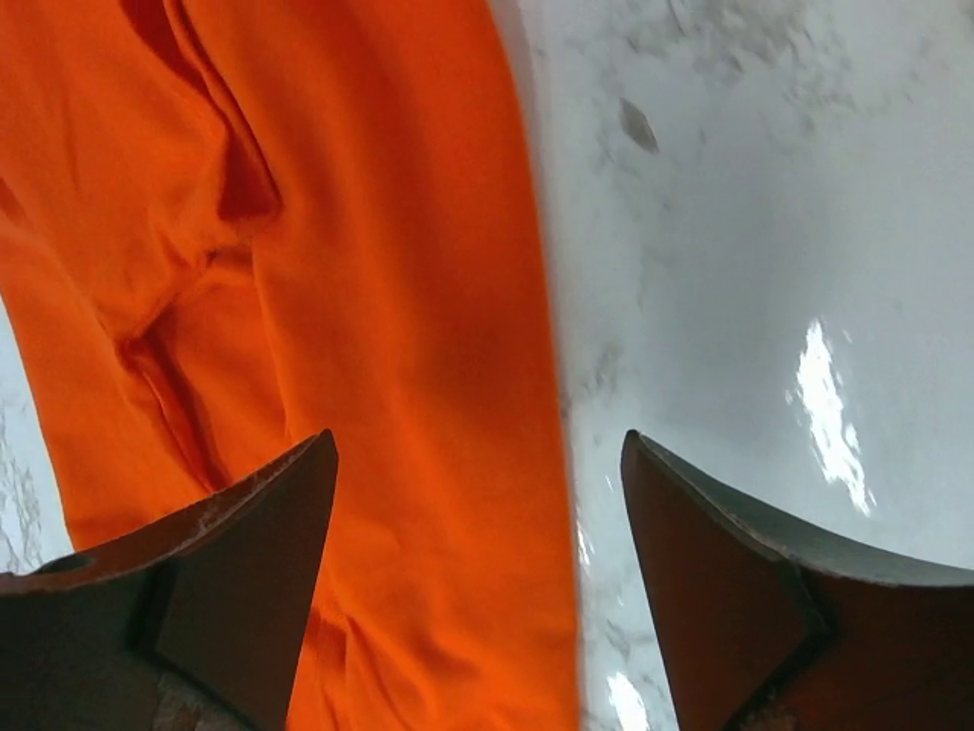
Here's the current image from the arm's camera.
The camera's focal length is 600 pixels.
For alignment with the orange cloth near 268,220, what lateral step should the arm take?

5.9cm to the left.

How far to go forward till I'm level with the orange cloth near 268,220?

6.1cm.

